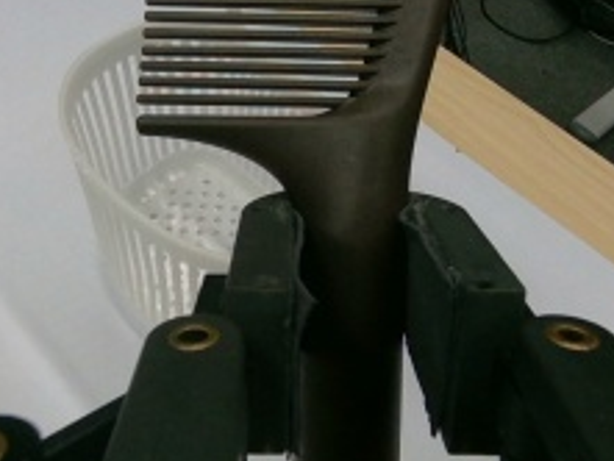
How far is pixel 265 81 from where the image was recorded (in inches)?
3.72

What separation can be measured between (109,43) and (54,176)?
0.330 ft

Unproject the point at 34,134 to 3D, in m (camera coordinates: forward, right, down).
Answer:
(0.331, -0.151, -0.053)

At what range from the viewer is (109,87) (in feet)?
0.84

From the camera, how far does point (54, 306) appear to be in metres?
0.28

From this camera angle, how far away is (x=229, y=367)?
0.07 meters

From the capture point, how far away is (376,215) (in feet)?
0.30

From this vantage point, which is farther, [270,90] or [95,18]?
[95,18]

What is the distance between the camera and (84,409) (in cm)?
25.1

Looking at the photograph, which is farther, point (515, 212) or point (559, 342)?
point (515, 212)

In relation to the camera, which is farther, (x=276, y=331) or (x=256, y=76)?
(x=256, y=76)

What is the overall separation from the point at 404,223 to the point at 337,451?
3.7 centimetres

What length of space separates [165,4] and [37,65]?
1.023 feet

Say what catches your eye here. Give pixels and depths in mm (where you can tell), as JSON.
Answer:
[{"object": "comb", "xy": [323, 1], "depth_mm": 93}, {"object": "basket", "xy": [159, 209]}]

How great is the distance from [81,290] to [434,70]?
29.0 cm

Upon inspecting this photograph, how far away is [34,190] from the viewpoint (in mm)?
311

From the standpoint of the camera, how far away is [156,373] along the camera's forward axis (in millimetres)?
64

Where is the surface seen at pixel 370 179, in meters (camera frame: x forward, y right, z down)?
(0.091, 0.010, -0.008)
